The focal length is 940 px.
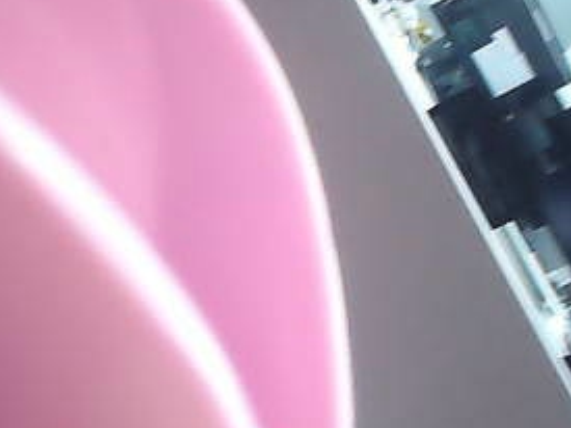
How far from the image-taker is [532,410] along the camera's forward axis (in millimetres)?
591

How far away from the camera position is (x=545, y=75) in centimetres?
321.0

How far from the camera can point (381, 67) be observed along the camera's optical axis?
1.743 ft

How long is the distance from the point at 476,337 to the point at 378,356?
63 mm

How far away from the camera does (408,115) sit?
53.9 cm

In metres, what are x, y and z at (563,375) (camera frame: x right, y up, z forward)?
(0.170, -0.098, 0.584)

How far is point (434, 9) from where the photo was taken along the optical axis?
340.2 cm

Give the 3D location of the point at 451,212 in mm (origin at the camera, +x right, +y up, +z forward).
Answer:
(97, 1, 555)

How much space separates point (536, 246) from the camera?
3.265 meters

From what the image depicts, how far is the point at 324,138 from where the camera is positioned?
555 mm

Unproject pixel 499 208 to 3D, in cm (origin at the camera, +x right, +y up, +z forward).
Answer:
(73.0, 1.8, 323.8)

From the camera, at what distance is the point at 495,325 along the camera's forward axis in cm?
57.6

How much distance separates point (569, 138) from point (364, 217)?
9.044 feet

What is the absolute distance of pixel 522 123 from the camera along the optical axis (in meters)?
3.203
